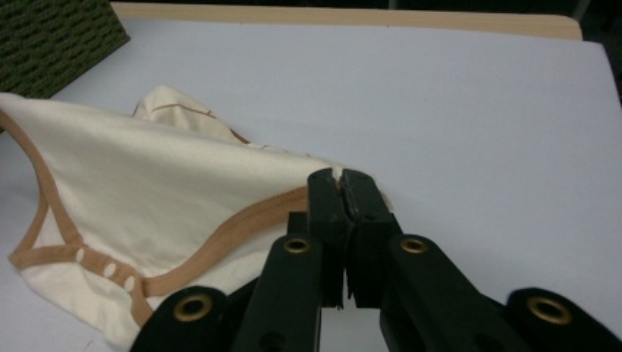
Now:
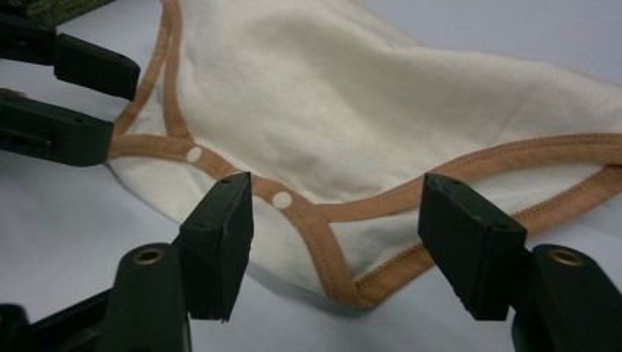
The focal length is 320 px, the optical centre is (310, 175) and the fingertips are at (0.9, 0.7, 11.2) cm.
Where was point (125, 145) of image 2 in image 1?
[30, 258]
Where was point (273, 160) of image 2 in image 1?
[129, 246]
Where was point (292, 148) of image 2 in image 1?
[138, 234]
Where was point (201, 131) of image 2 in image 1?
[87, 231]
